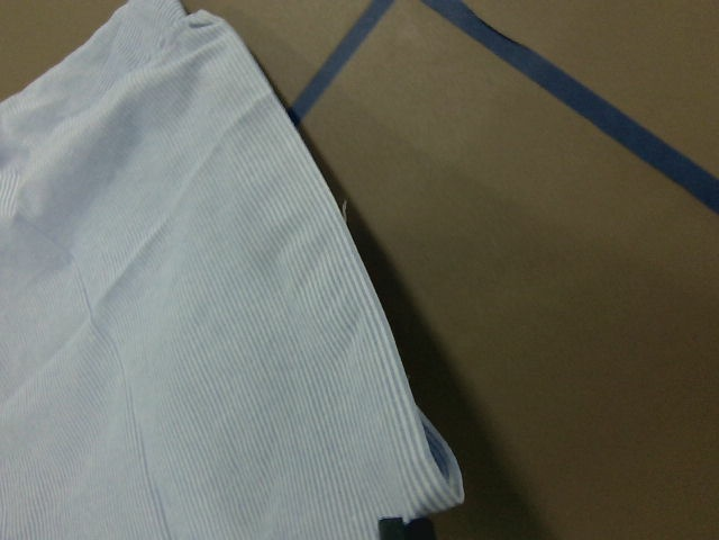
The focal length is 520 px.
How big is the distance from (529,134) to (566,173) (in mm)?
23

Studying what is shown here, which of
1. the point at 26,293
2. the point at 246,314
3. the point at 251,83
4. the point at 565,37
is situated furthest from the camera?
the point at 26,293

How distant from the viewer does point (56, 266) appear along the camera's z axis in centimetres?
31.2

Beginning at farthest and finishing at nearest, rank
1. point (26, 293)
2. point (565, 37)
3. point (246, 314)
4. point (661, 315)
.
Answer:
point (26, 293) → point (246, 314) → point (565, 37) → point (661, 315)

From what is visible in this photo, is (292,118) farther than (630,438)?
Yes

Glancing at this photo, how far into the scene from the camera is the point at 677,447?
0.19m

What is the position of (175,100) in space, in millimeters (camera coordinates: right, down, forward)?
(-100, -90, 279)

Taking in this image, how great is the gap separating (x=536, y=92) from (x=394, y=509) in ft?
0.56

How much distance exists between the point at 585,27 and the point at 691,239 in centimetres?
9.4

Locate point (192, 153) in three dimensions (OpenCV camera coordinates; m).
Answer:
(-0.089, -0.060, 0.274)

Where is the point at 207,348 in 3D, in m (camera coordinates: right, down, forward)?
(-0.073, 0.038, 0.248)

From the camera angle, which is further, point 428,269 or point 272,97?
point 272,97

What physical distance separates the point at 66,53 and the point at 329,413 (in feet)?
0.94

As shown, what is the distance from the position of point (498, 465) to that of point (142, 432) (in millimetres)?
174

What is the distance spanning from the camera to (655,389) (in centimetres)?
19.1

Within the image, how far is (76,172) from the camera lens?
30.8 cm

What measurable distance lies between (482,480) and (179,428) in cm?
14.3

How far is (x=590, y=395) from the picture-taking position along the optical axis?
19.9 cm

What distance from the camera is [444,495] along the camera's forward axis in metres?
0.16

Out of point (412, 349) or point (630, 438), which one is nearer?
point (630, 438)

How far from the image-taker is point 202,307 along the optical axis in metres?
0.25

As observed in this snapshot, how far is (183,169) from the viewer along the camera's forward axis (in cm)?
27.5

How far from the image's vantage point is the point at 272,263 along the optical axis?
0.796 feet
